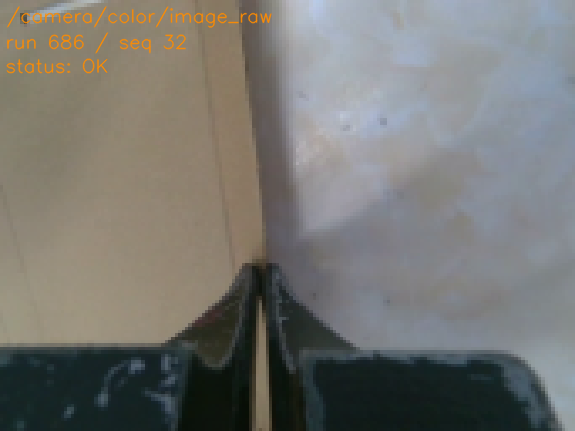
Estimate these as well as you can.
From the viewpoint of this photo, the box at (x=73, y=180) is 184 millimetres away.
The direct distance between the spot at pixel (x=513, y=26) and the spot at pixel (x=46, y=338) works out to 259 millimetres.
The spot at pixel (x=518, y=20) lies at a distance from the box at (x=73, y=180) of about 189 millimetres.
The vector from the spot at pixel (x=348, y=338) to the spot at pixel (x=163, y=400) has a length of 135 millimetres.
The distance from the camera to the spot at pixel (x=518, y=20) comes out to 114 millimetres.
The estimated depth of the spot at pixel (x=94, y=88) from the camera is 167 millimetres.
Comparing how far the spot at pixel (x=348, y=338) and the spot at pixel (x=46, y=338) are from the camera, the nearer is the spot at pixel (x=348, y=338).
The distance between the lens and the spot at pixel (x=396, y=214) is 138 millimetres.
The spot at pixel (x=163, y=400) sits 30 millimetres from the camera.
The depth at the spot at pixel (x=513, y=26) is 114 millimetres.
